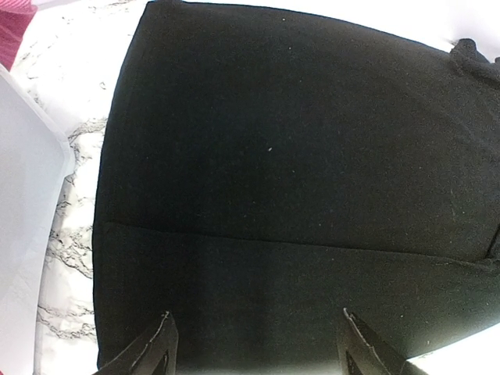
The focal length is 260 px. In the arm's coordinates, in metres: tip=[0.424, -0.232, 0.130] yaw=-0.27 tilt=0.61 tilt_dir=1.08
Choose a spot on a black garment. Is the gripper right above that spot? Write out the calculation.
Black garment: pixel (280, 142)
Going straight down, the gripper lands at: (236, 281)
Gap right in the picture ≈ 0.040 m
Gap up in the picture ≈ 0.121 m
Picture right, in the arm's axes = (cos(yaw), sin(yaw)) = (cos(-0.27), sin(-0.27)) = (0.964, -0.267)
Picture up, in the arm's axes = (-sin(yaw), cos(yaw)) = (0.267, 0.964)
Move = gap right × picture right + gap up × picture up = 0.040 × (0.964, -0.267) + 0.121 × (0.267, 0.964) = (0.071, 0.106) m
Target = tip + move = (0.424, -0.232) + (0.071, 0.106) = (0.495, -0.126) m
Distance to move = √(0.071² + 0.106²) = 0.128 m
Lined up (within 0.02 m)? 0.128 ≥ 0.02, so no
